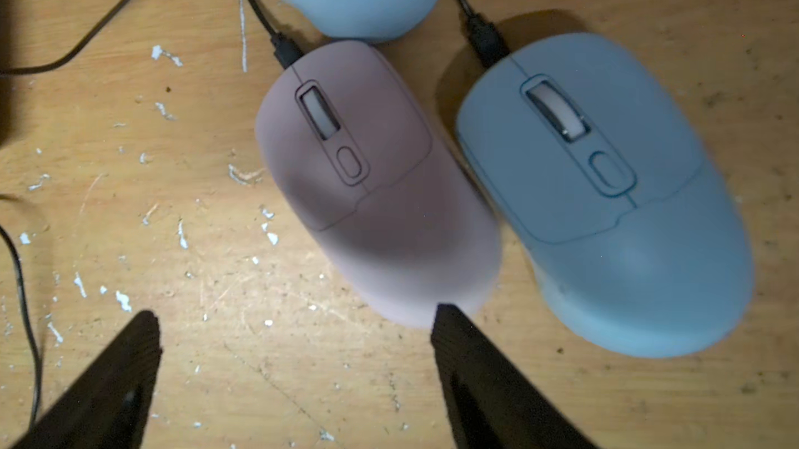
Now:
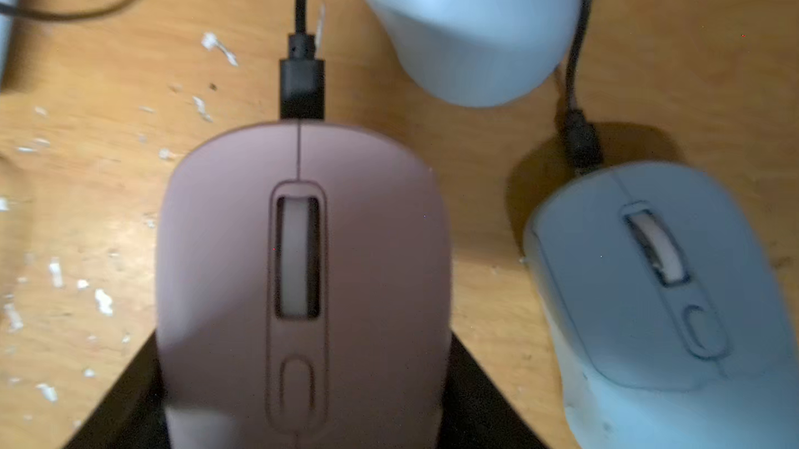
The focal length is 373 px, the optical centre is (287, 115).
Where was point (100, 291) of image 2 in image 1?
[118, 292]
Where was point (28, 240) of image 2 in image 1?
[53, 263]
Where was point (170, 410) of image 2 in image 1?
moved
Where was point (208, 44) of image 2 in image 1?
[156, 55]
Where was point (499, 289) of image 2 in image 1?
hidden
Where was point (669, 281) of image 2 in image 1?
[572, 136]
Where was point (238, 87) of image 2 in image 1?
[188, 84]
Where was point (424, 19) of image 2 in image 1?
out of view
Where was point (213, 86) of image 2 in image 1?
[168, 89]
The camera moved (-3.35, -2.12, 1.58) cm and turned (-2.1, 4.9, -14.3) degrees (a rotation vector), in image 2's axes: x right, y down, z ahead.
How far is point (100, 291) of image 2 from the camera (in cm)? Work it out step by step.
In image 1: (118, 292)
Lens distortion: small, but non-square pixels can throw off triangulation
Depth ≈ 15.9 cm
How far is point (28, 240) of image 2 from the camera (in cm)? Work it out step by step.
In image 1: (53, 263)
Lens distortion: small, but non-square pixels can throw off triangulation
Depth ≈ 16.2 cm
